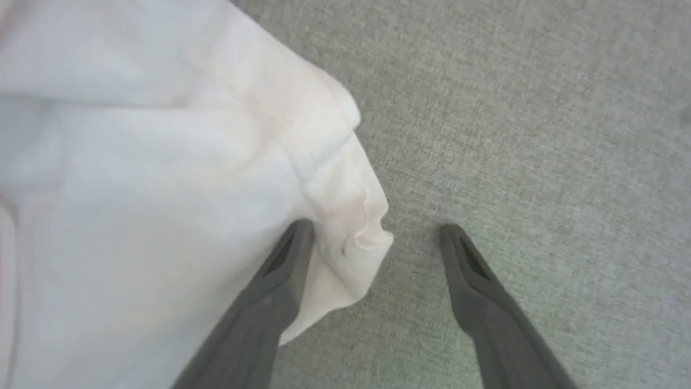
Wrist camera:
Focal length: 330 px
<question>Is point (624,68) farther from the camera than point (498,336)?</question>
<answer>yep</answer>
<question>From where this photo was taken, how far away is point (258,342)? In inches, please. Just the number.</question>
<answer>2.7</answer>
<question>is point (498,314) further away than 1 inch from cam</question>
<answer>yep</answer>
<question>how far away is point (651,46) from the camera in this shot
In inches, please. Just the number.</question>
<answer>4.1</answer>
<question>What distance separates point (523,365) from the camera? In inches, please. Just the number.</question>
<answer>2.3</answer>
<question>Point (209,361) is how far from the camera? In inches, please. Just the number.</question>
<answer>2.5</answer>
